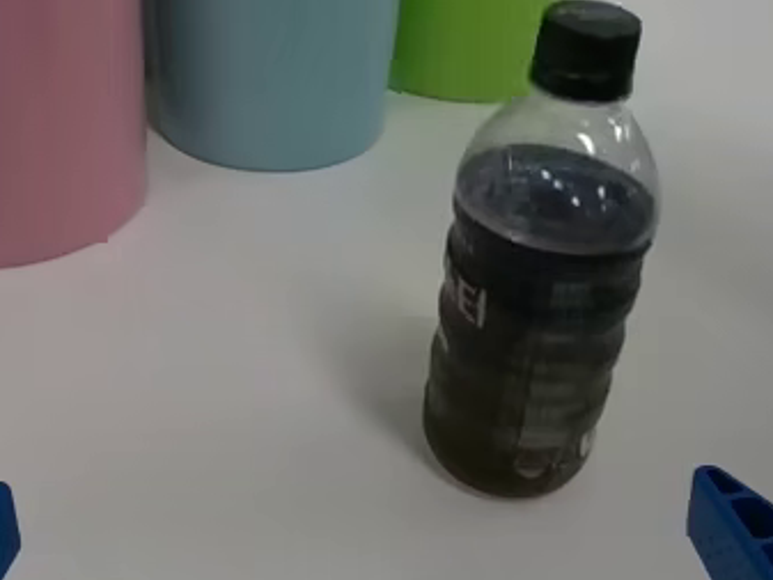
In this image, the depth of the bottle at pixel (553, 221) is roughly 27.9 cm.
Measured across, the bottle at pixel (553, 221) comes to 6.3 cm.
